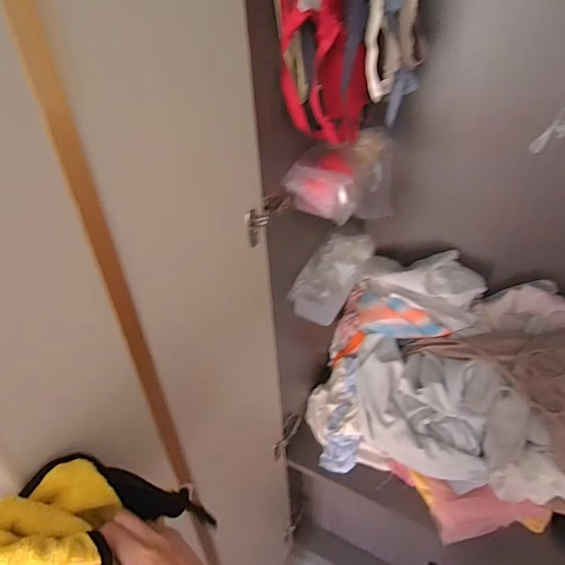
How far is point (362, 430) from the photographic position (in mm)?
999

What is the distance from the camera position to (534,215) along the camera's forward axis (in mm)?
1048

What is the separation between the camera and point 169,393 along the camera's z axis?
622 mm

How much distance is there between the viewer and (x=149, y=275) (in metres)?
0.55

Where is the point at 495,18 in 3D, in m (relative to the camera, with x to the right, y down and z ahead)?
(0.471, -0.583, 0.827)

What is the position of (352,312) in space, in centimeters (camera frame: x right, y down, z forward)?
(20.3, 8.1, 117.7)

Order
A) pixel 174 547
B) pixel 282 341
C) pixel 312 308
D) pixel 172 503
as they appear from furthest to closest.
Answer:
pixel 282 341 > pixel 312 308 > pixel 172 503 > pixel 174 547

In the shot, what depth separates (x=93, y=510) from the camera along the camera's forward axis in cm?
41.9

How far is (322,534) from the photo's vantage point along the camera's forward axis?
1327 mm

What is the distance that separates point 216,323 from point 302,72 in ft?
1.34

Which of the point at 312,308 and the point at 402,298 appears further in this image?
the point at 402,298

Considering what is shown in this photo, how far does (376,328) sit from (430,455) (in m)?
0.30

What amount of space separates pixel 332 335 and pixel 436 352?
0.29m

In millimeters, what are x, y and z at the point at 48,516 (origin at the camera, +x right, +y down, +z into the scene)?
(-198, 196, 364)

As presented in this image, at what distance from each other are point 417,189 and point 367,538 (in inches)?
40.95

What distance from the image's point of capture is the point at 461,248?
116.6cm

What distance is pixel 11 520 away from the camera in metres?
0.35

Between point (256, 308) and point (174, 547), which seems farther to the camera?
point (256, 308)

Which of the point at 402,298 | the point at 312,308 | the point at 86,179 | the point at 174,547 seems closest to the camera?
the point at 86,179

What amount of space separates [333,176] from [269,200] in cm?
11.1

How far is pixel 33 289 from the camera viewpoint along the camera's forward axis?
386 mm

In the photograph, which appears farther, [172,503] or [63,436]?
[172,503]

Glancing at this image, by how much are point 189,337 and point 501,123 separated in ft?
2.96
